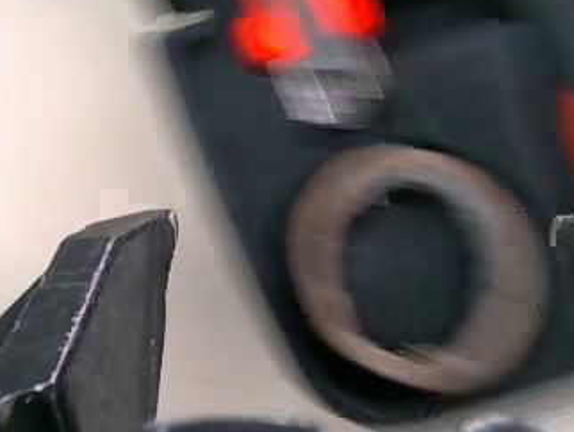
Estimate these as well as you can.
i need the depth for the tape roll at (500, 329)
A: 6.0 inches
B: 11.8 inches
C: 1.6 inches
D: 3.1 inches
A
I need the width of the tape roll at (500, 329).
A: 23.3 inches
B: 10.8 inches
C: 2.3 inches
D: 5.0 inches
C
